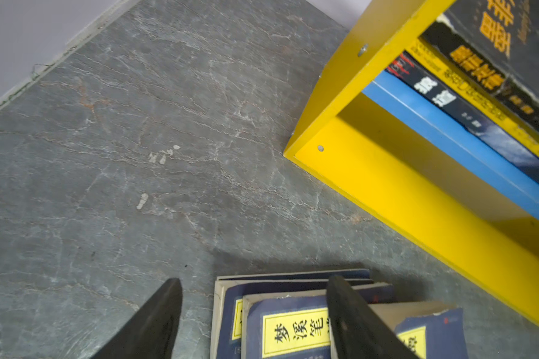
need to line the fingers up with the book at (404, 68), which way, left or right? right
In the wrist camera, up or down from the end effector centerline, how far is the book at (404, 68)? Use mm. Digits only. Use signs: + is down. -85
